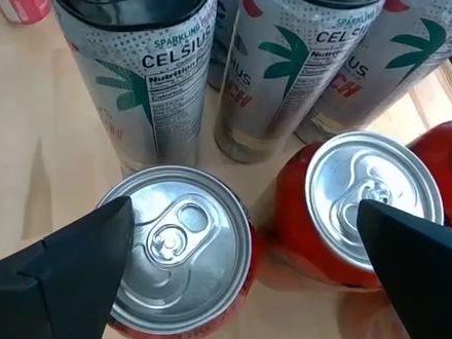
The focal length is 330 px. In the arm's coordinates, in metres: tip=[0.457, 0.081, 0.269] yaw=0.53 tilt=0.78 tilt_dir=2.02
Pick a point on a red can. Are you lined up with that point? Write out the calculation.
Red can: at (180, 247)
Spot straight below the gripper: (249, 216)
Gap right in the picture ≈ -0.024 m
Gap up in the picture ≈ -0.011 m
Picture right, in the arm's axes = (cos(yaw), sin(yaw)) = (cos(0.53), sin(0.53)) = (0.863, 0.506)
Picture up, in the arm's axes = (-sin(yaw), cos(yaw)) = (-0.506, 0.863)
Move = gap right × picture right + gap up × picture up = -0.024 × (0.863, 0.506) + (-0.011) × (-0.506, 0.863) = (-0.015, -0.022) m
Goal = tip + move = (0.457, 0.081) + (-0.015, -0.022) = (0.442, 0.059) m
Distance to move = √((-0.015)² + (-0.022)²) = 0.027 m
Lined up (within 0.02 m)? 0.027 ≥ 0.02, so no
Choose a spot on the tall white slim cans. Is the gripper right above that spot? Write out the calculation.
Tall white slim cans: at (144, 67)
Spot straight below the gripper: (249, 216)
Gap right in the picture ≈ -0.038 m
Gap up in the picture ≈ 0.044 m
Picture right, in the arm's axes = (cos(yaw), sin(yaw)) = (cos(0.53), sin(0.53)) = (0.863, 0.506)
Picture up, in the arm's axes = (-sin(yaw), cos(yaw)) = (-0.506, 0.863)
Move = gap right × picture right + gap up × picture up = -0.038 × (0.863, 0.506) + 0.044 × (-0.506, 0.863) = (-0.055, 0.019) m
Goal = tip + move = (0.457, 0.081) + (-0.055, 0.019) = (0.402, 0.100) m
Distance to move = √((-0.055)² + 0.019²) = 0.058 m
Lined up (within 0.02 m)? 0.058 ≥ 0.02, so no
